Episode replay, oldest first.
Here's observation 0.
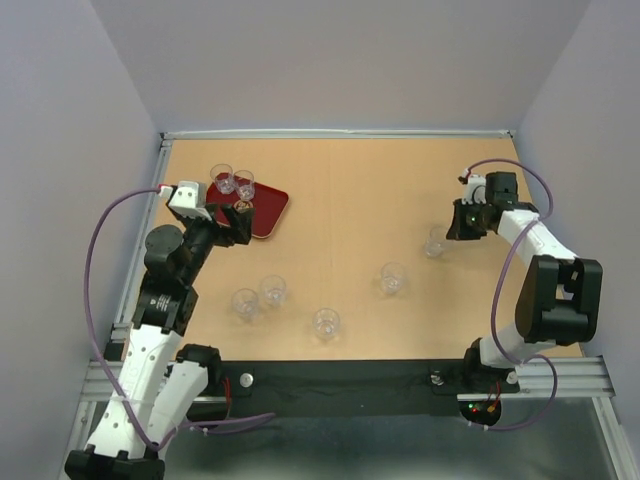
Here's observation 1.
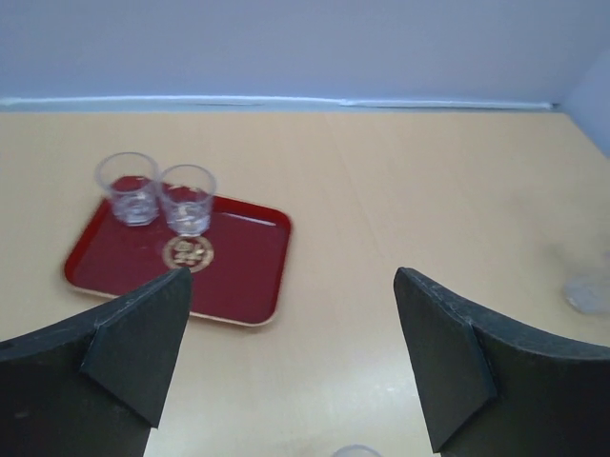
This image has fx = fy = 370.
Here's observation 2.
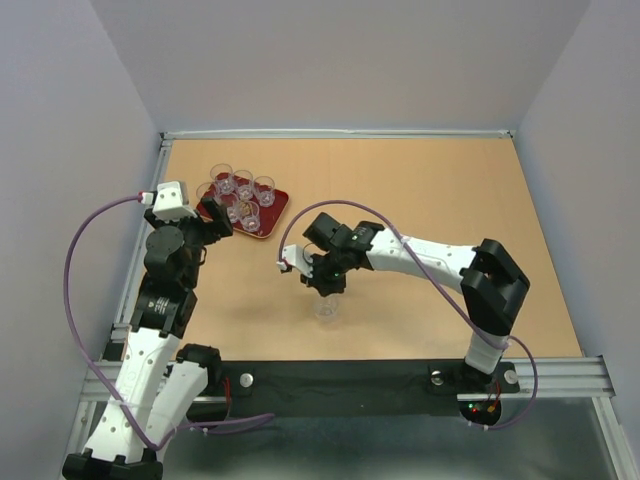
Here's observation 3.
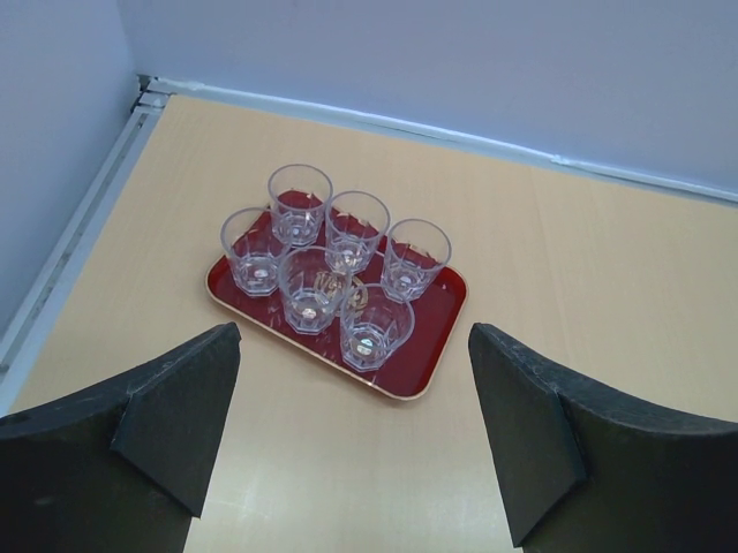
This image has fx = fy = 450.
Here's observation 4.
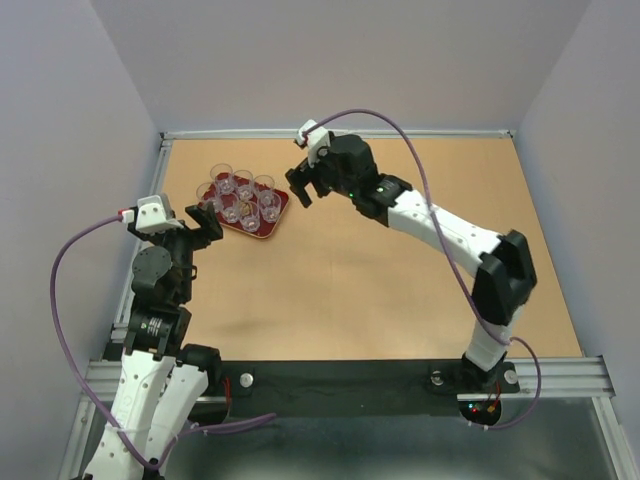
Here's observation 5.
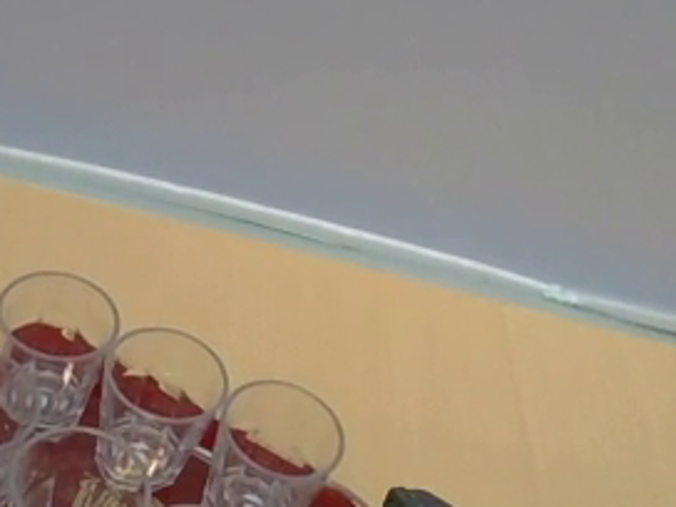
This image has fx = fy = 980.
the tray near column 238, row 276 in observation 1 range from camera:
43.6 cm
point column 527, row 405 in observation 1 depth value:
6.3 cm
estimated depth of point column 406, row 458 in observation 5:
58.9 cm
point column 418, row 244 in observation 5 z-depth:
76.5 cm
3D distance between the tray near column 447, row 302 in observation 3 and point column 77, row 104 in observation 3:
45.7 cm
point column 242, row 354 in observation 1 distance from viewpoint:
38.8 cm
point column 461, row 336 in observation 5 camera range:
69.5 cm
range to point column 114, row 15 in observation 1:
48.8 cm
